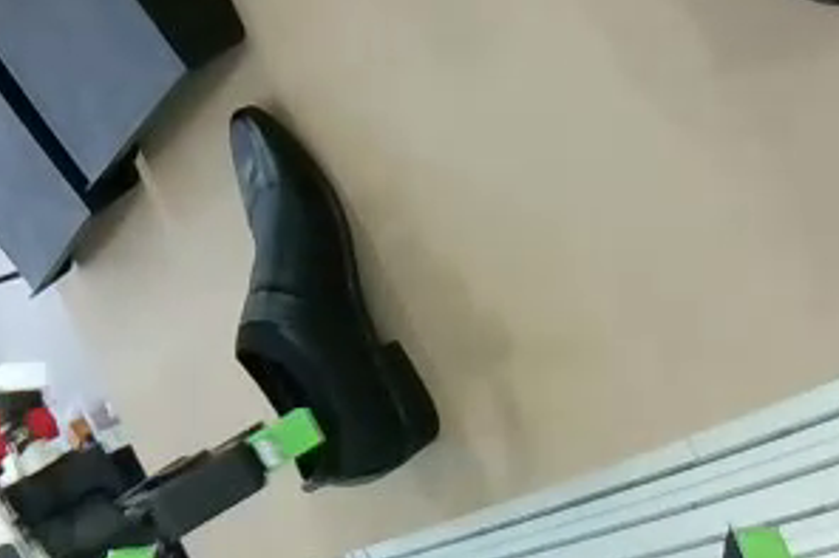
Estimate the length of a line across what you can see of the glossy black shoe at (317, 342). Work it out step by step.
True size ≈ 24.7 cm
Opposite edges: (232, 158), (378, 474)
Size in the image = √((378 − 232)² + (474 − 158)²) = 348 px
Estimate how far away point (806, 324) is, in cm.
47.2
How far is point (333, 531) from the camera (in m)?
0.85
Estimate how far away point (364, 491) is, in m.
0.80
